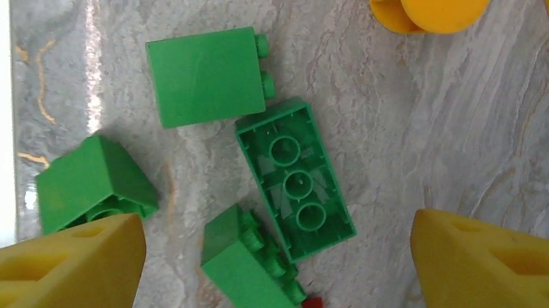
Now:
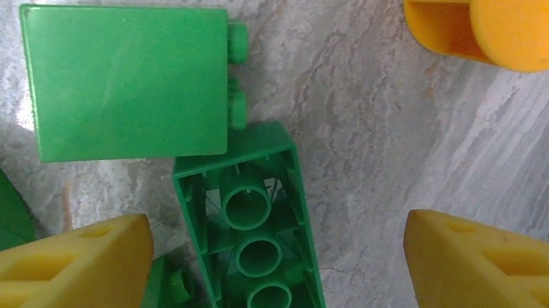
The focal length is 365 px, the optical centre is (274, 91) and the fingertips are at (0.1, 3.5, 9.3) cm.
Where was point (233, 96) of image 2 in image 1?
[264, 77]
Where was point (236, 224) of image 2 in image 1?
[280, 162]
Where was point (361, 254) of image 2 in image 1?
[378, 190]
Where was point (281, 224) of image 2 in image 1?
[311, 165]
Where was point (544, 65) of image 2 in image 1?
[461, 26]
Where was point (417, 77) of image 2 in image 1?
[391, 53]
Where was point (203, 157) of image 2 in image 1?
[252, 117]
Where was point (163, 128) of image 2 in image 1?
[227, 100]
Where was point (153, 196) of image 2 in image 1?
[223, 161]
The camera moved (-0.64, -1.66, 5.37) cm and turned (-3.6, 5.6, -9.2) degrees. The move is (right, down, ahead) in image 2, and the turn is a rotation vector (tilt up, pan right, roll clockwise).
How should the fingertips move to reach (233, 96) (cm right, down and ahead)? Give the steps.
In image 1: (264, 77)
Lens distortion: small
Without the rotation = (264, 77) rotated by (3.6, -5.6, 9.2) degrees = (232, 50)
Parallax in y = 50 - 96 = -46 px
Pixels from centre = 50 - 91 = -41 px
Depth = (focal length * move down - pixels from centre * move ahead) / parallax = (365 * (-1.66) - (-41) * 5.37) / (-46) = (-605.9 - (-220.17)) / (-46) = -385.73 / (-46) = 8.4 cm
Right of the camera = (x - centre x) * depth / focal length = (233 - 274) * 8.4 / 365 = -0.9 cm
Down from the camera = (y - centre y) * depth / focal length = (96 - 91) * 8.4 / 365 = 0.1 cm
From the fingertips = (right, down, depth) - fingertips = (-0.9, 0.1, 8.4) - (0.1, 3.5, 9.3) = (-1.0, -3.4, -0.9) cm
Between the fingers? no
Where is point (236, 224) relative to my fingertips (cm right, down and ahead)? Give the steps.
In image 1: (280, 162)
Lens distortion: small
Without the rotation = (280, 162) rotated by (3.6, -5.6, 9.2) degrees = (235, 136)
Parallax in y = 136 - 224 = -88 px
Pixels from centre = 136 - 91 = 45 px
Depth = (focal length * move down - pixels from centre * move ahead) / parallax = (365 * (-1.66) - 45 * 5.37) / (-88) = (-605.9 - 241.65) / (-88) = -847.55 / (-88) = 9.6 cm
Right of the camera = (x - centre x) * depth / focal length = (236 - 274) * 9.6 / 365 = -1.0 cm
Down from the camera = (y - centre y) * depth / focal length = (224 - 91) * 9.6 / 365 = 3.5 cm
From the fingertips = (right, down, depth) - fingertips = (-1.0, 3.5, 9.6) - (0.1, 3.5, 9.3) = (-1.1, 0.0, 0.3) cm
Between the fingers? yes
